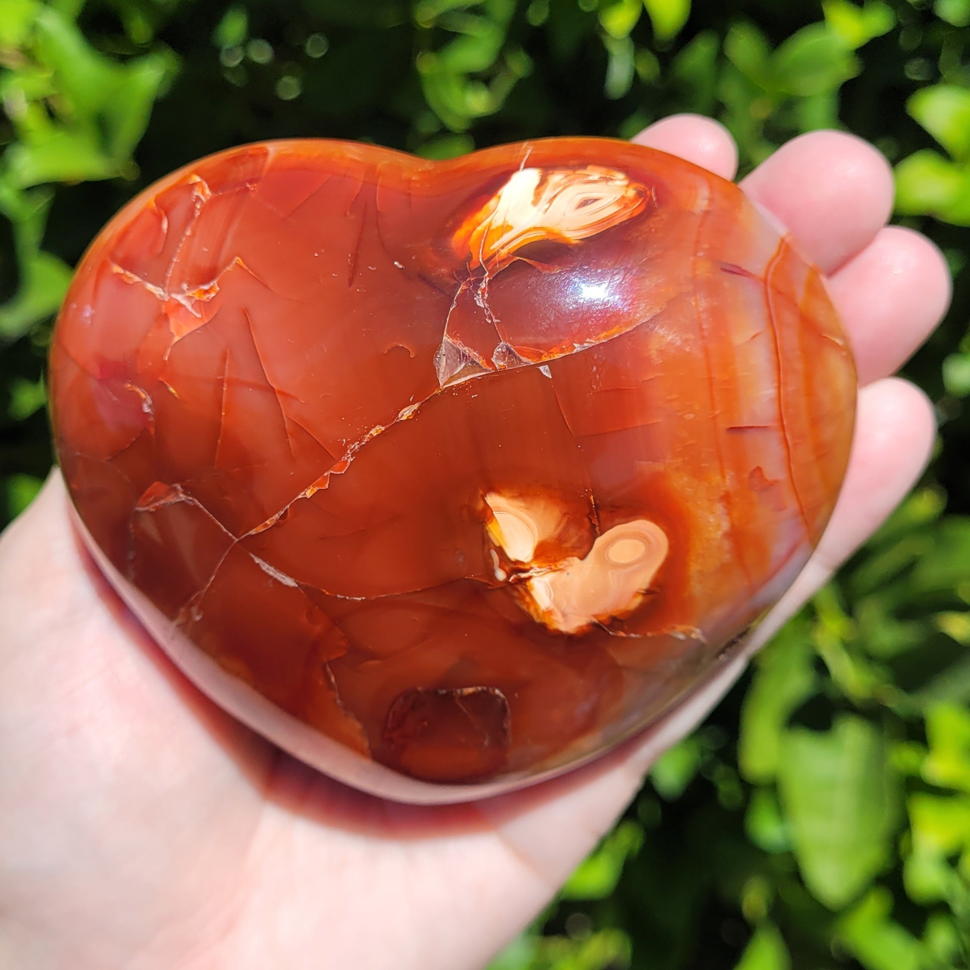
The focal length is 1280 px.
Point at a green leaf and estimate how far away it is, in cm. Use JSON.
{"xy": [838, 807], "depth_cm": 30.9}
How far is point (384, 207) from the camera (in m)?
0.276
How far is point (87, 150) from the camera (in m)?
0.309
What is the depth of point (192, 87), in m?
0.322
